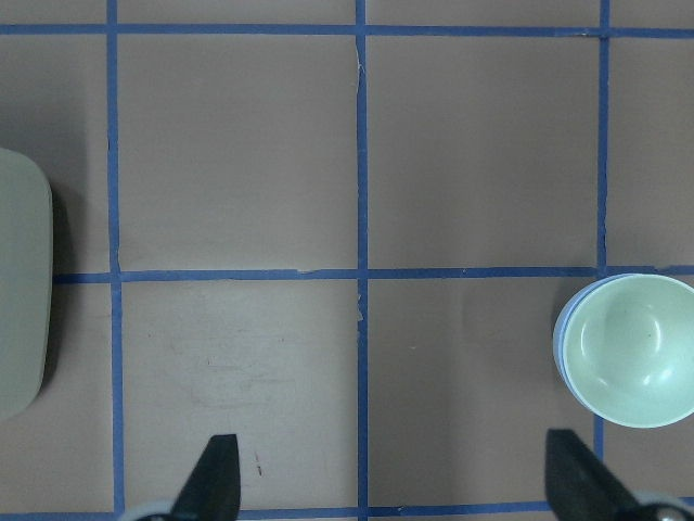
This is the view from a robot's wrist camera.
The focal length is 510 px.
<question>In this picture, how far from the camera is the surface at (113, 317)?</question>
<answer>Looks like 48.7 centimetres.</answer>
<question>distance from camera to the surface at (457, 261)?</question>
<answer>49.7 centimetres from the camera.</answer>
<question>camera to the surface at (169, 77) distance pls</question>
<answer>Roughly 47.2 centimetres from the viewpoint.</answer>
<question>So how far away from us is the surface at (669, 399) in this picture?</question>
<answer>Maybe 47.3 centimetres.</answer>
